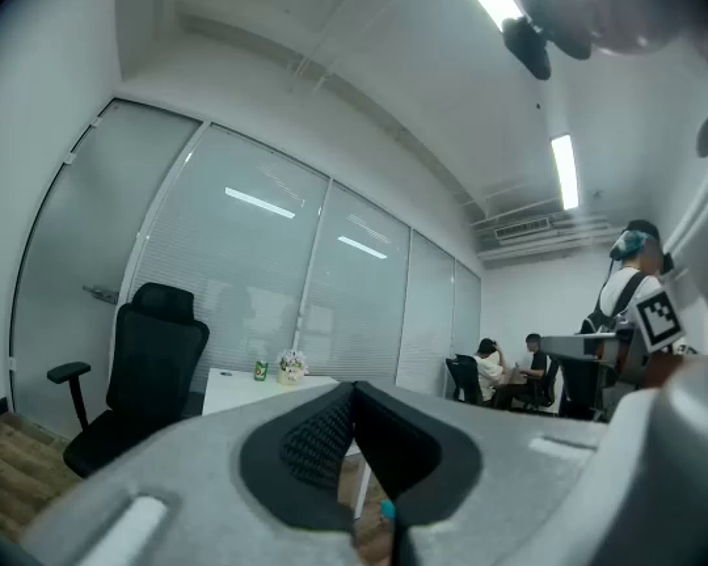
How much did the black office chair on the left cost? Can't tell from the photo.
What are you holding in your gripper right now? Nothing, it's empty.
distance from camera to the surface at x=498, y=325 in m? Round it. 3.1 meters
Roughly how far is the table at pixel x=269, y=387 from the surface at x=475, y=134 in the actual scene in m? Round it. 3.2 meters
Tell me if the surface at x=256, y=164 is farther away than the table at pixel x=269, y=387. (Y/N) Y
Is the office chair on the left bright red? No, it's black.
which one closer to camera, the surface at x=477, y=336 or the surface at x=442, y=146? The surface at x=442, y=146
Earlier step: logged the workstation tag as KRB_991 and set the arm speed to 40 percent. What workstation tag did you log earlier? The workstation tag I logged was KRB_991.
